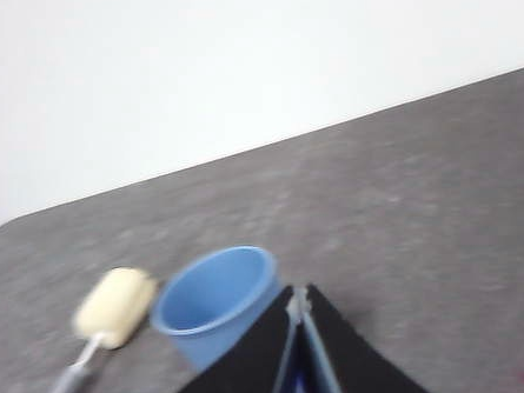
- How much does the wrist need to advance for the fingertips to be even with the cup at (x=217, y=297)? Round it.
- 21 cm
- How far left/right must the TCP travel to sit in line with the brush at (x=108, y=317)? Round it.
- 19 cm to the left
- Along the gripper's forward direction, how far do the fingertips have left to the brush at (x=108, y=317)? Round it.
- 33 cm
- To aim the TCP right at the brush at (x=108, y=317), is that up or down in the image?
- Down
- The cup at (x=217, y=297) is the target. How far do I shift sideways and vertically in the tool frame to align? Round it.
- 6 cm to the left; 13 cm down
